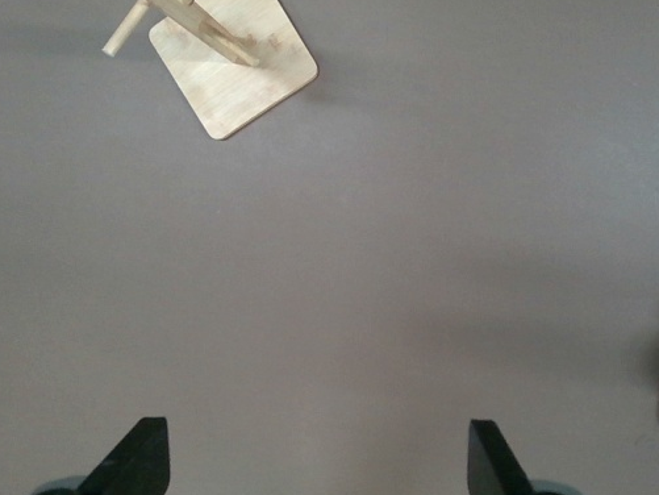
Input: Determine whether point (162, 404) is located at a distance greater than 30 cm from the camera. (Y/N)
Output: Y
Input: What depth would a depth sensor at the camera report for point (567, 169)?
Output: roughly 61.3 cm
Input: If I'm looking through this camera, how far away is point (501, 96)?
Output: roughly 61.2 cm
